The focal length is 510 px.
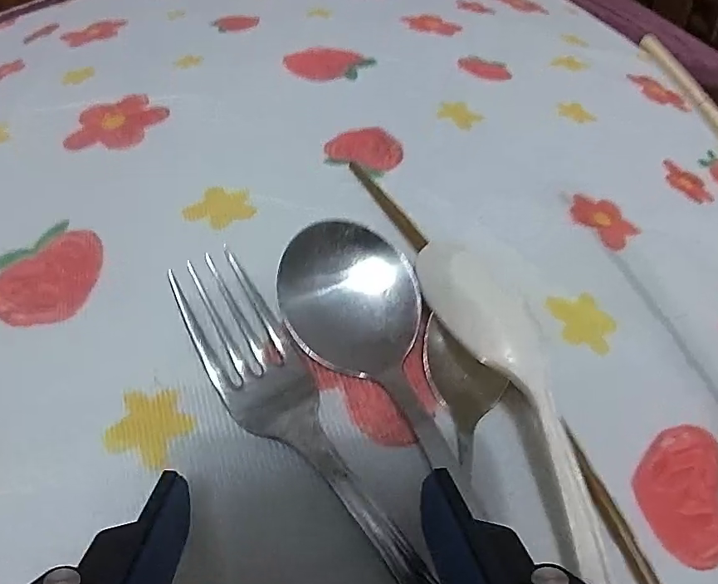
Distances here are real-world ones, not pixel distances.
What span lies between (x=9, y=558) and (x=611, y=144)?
32.8 cm

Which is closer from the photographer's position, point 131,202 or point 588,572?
point 588,572

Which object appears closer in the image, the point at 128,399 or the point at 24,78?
the point at 128,399

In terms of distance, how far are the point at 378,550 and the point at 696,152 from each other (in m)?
0.317

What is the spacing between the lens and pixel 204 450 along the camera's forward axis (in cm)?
12.9

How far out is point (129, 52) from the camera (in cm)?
29.4

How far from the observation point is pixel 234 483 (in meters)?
0.124

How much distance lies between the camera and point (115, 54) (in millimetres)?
293

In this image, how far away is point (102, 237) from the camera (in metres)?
0.179

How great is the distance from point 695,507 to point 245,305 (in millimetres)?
163

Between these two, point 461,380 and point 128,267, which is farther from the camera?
point 128,267

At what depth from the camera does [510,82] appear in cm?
29.2

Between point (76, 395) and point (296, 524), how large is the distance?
3.05 inches

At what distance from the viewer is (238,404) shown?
0.139 metres

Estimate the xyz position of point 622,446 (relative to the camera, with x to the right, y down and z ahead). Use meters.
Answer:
(0.084, 0.046, 0.141)

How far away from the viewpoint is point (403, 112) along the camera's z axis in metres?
0.250

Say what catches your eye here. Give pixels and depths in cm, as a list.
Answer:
- white plastic spoon [483, 301]: 14.9 cm
- brown chopstick [390, 208]: 19.9 cm
- metal spoon [349, 293]: 15.3 cm

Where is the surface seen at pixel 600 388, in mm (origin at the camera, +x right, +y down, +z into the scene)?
(81, 30, 154)
